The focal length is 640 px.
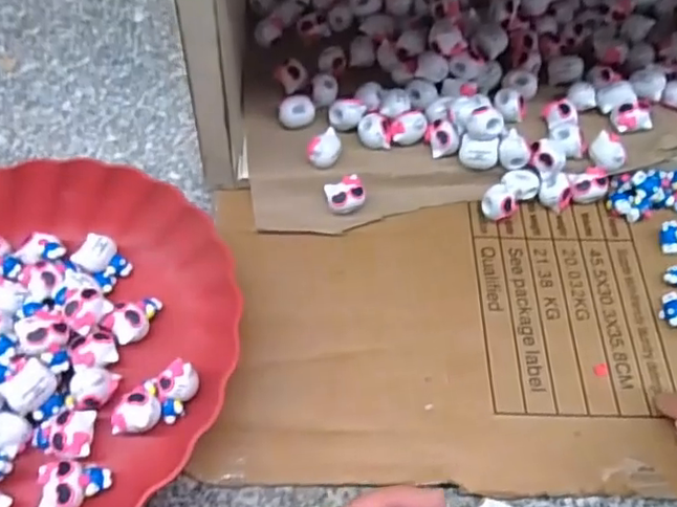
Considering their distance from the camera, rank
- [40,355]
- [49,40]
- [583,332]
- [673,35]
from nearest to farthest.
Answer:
[40,355] < [583,332] < [673,35] < [49,40]

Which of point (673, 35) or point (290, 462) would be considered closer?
point (290, 462)

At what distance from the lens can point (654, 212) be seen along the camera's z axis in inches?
17.57

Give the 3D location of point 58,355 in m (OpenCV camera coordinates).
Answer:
(-0.160, 0.058, 0.365)

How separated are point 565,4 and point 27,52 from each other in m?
0.451

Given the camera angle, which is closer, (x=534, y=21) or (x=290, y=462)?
(x=290, y=462)

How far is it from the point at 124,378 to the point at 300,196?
167 mm

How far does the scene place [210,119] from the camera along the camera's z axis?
1.313 feet

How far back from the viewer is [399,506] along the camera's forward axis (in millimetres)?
281

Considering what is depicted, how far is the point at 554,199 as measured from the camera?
1.448 ft

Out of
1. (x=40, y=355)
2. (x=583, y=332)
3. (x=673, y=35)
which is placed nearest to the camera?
(x=40, y=355)

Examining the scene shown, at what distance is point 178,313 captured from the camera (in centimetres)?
40.5

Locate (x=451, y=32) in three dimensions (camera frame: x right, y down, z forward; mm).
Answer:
(82, -160, 462)

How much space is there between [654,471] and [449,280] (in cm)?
16.0

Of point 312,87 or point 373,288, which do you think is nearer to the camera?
point 373,288

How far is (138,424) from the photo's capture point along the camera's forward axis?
351mm

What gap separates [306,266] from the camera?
42.9cm

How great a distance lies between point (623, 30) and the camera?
0.514 m

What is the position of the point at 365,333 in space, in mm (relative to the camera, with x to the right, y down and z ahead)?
(17, 51, 403)

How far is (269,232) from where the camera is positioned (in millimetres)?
440

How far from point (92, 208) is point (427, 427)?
0.855ft

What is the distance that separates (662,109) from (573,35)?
9.3 cm

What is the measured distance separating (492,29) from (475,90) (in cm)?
5.9
